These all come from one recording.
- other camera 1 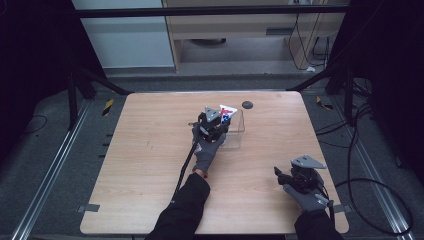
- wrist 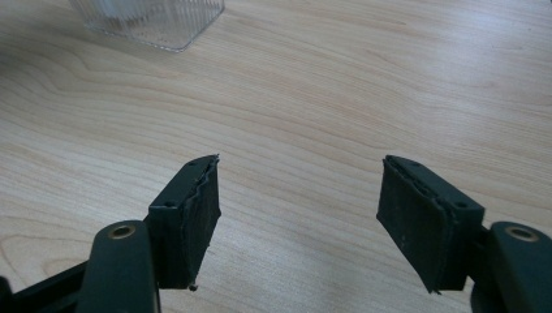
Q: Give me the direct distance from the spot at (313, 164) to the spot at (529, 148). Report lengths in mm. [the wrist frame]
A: 137 millimeters
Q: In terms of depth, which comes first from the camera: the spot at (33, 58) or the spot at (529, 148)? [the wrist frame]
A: The spot at (529, 148)
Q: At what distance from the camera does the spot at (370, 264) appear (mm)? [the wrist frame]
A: 131 millimeters
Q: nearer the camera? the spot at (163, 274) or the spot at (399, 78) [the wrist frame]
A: The spot at (163, 274)
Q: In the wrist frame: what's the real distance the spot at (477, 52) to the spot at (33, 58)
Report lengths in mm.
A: 352 millimeters
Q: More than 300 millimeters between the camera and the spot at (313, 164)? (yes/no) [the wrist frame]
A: No
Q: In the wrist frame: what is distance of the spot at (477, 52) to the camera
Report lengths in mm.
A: 233 millimeters
